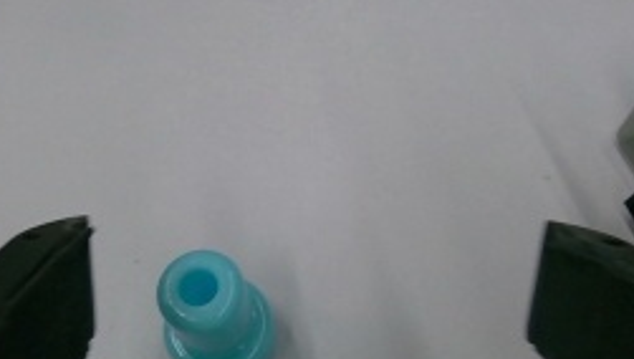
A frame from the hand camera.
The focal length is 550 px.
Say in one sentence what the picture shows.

It shows a pale, plain surface with a rounded blue item near the bottom, dark gripper fingers on both sides, and part of something else at the right edge.

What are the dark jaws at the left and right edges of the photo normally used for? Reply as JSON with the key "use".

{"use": "gripping and holding objects"}

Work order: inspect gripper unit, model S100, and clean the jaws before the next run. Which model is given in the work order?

Model S100

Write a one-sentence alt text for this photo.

A glossy light blue object with a round hole in its top sits on a pale surface near a gripper's dark jaws.

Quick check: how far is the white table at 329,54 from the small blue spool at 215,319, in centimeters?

11.5

